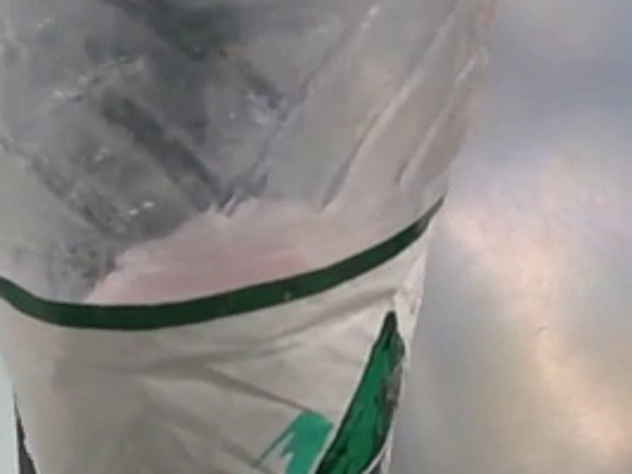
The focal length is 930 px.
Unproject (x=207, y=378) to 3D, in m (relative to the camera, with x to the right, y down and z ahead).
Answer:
(-0.009, 0.012, 0.077)

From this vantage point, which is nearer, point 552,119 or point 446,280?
point 446,280

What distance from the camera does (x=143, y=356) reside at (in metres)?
0.075

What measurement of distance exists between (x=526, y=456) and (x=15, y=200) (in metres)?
0.455

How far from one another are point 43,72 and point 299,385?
0.033 meters

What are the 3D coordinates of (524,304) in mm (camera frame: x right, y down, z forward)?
(119, 40, 546)

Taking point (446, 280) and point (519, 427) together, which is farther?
point (446, 280)

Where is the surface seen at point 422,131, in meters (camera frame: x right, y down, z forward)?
(0.009, -0.008, 0.080)

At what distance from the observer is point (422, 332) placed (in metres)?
0.508

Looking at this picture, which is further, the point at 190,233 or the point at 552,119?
the point at 552,119

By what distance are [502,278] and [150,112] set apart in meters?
0.498

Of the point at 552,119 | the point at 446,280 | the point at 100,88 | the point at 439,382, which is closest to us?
the point at 100,88

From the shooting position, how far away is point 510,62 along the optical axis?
0.659m

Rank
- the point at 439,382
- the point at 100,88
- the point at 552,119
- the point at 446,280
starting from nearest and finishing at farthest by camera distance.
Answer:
the point at 100,88 < the point at 439,382 < the point at 446,280 < the point at 552,119

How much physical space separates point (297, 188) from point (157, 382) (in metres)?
0.020

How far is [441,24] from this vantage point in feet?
0.256

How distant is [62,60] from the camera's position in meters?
0.069

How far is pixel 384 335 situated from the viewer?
0.279ft

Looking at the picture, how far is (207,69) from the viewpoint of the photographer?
0.229ft

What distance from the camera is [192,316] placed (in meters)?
0.074

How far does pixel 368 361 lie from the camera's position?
84 mm
